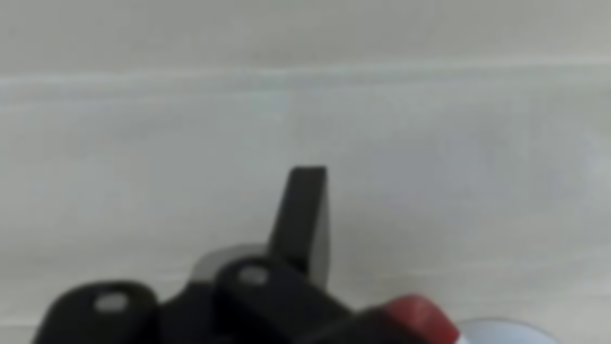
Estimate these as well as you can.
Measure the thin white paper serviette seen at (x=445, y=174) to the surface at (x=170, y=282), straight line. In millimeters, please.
94 mm
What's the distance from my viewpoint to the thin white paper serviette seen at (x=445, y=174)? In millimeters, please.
242 mm
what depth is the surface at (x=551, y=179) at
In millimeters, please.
239 mm
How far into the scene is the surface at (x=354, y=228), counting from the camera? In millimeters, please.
251 mm
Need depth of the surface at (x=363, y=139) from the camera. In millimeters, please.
240 mm
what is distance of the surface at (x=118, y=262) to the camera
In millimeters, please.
262 mm
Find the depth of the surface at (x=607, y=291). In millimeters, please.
252 mm
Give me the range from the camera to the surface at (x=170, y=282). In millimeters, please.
263 mm
